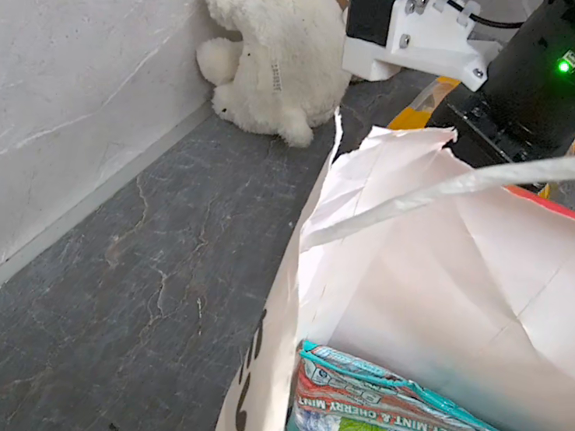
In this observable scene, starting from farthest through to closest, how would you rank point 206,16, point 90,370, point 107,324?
point 206,16 > point 107,324 > point 90,370

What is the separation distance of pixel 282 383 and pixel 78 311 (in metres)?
0.373

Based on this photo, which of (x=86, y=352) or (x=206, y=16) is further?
(x=206, y=16)

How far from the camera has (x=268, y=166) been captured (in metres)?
0.531

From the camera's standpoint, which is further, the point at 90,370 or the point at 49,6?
the point at 49,6

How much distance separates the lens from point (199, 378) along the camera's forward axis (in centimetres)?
38.7

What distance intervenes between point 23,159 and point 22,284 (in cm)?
10.3

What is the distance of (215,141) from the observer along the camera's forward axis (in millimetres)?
554

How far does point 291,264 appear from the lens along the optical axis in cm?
12.1

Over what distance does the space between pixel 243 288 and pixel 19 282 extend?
0.197 m

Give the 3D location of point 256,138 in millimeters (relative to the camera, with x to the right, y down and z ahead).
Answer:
(-35, -73, 555)

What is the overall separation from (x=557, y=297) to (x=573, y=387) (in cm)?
4.1

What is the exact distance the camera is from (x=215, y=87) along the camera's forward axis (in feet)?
2.007

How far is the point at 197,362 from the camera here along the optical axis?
39.5 cm

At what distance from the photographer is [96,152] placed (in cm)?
51.6

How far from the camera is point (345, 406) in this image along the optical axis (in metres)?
0.215

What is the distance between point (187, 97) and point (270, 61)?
13.9 centimetres

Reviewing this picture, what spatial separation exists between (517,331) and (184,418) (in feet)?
0.835

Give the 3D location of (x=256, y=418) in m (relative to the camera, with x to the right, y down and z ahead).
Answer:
(-0.006, 0.037, 0.099)

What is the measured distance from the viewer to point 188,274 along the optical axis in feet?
1.472

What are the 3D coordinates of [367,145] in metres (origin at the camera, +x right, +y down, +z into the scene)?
(0.025, -0.021, 0.176)

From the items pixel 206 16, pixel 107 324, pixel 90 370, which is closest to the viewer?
pixel 90 370
